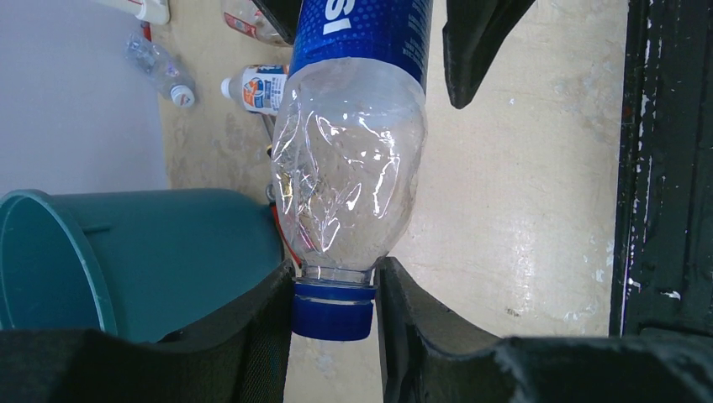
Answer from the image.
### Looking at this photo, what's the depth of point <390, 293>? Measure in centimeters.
~10.6 cm

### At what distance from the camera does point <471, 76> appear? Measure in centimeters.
~12.9 cm

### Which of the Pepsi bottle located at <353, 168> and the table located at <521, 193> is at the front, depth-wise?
The Pepsi bottle

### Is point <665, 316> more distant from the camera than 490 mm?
No

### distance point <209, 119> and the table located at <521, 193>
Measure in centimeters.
~49.1 cm

